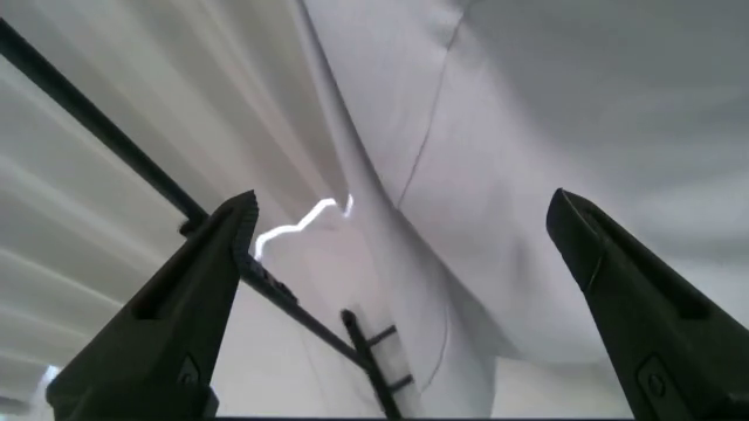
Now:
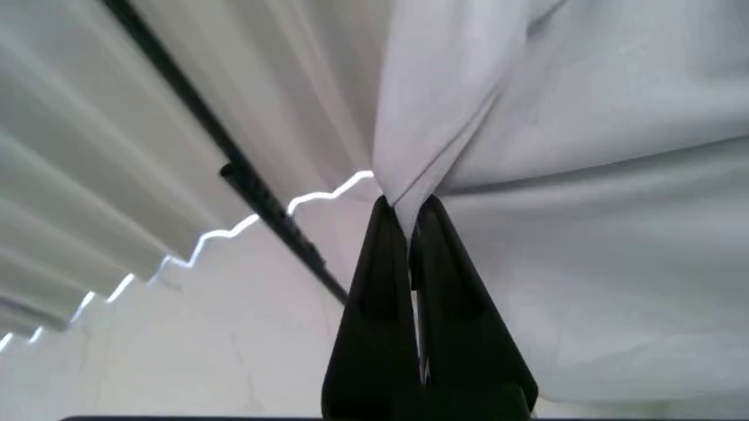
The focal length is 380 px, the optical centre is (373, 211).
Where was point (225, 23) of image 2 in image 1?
[169, 76]
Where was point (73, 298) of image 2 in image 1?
[32, 376]
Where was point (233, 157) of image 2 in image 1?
[190, 213]
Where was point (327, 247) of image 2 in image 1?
[299, 281]
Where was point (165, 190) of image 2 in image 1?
[125, 247]
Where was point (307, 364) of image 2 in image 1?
[294, 404]
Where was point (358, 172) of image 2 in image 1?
[321, 201]
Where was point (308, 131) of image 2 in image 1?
[266, 169]
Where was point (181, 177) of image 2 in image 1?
[141, 231]
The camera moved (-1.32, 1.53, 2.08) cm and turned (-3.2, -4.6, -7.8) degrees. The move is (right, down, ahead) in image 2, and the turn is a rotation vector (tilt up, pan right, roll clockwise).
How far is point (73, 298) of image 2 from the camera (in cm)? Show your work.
In image 1: (32, 376)
Lens distortion: small
Corrected for the turn = (32, 376) rotated by (3.2, 4.6, 7.8) degrees = (73, 300)
Disparity in y = 300 - 298 = 2 px, too small to triangulate
Estimated depth ≈ 136.6 cm
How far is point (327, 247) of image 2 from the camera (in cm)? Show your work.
In image 1: (299, 281)
Lens distortion: small
Corrected for the turn = (299, 281) rotated by (3.2, 4.6, 7.8) degrees = (323, 250)
Disparity in x = 323 - 327 = -4 px, too small to triangulate
Estimated depth ≈ 127.8 cm
